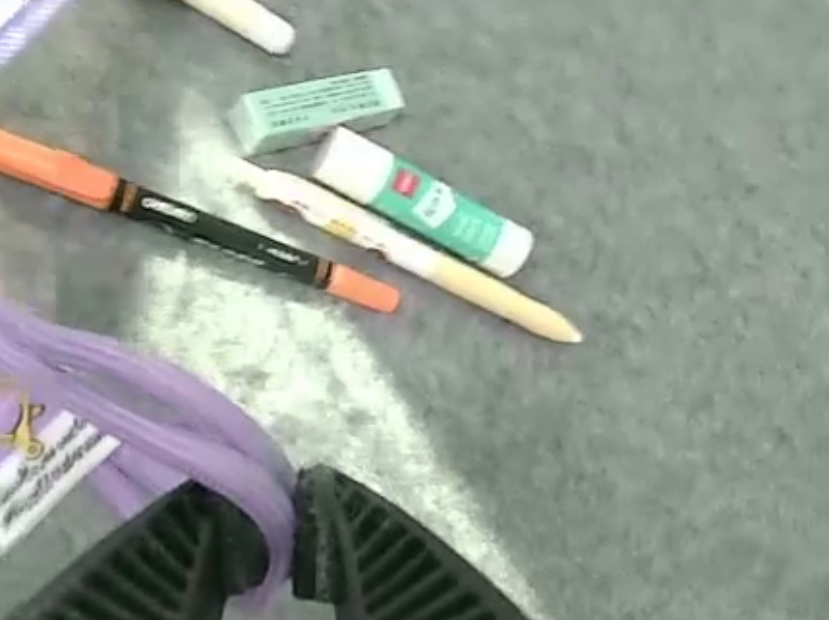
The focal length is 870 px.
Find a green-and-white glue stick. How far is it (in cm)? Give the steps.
Location: (366, 172)
Edges: (322, 148), (524, 258)
Size in the image = √((524 − 322)² + (258 − 148)²) = 230 px
Actual size ≈ 8.3 cm
Depth = focal length × actual size / size in the image = 870 × 8.3 / 230 = 31.4 cm
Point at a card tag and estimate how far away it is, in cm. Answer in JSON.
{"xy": [6, 456], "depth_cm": 24.0}
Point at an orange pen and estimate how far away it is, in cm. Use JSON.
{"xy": [60, 172], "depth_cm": 25.3}
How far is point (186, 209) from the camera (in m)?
0.269
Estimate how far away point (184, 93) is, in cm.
28.9
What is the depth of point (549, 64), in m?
0.368
